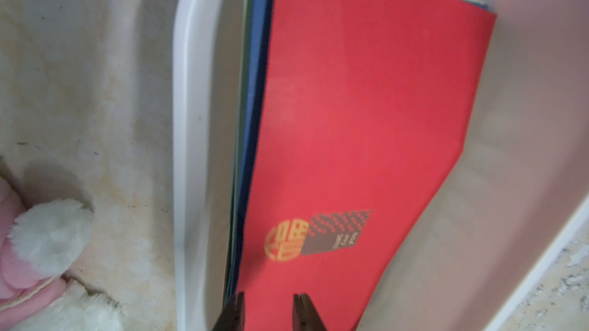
For pointing at the red sealed envelope at pixel (365,125), the required shift in the wrist image is up.
The approach depth from the fingertips to the red sealed envelope at pixel (365,125) is about 40 mm.
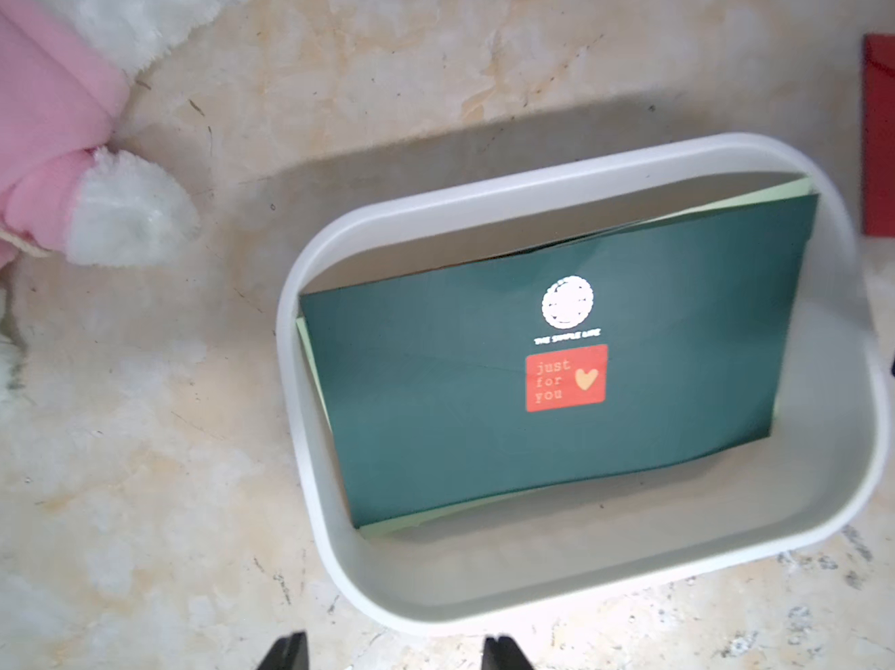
The approach depth from the fingertips to the dark green envelope at pixel (547,430) is about 121 mm.
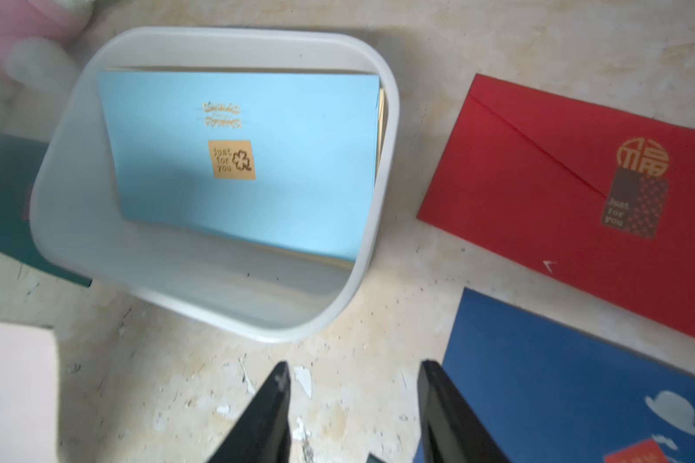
The approach depth from the fingertips to the navy blue paper envelope at pixel (551,385) is about 46 mm.
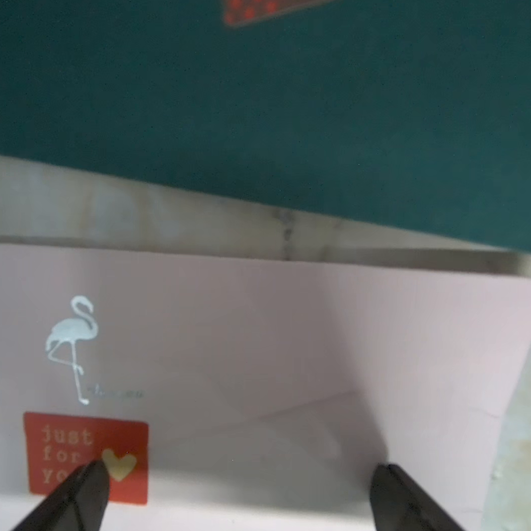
The approach depth from the fingertips to the pink envelope at pixel (247,353) is about 8 mm.
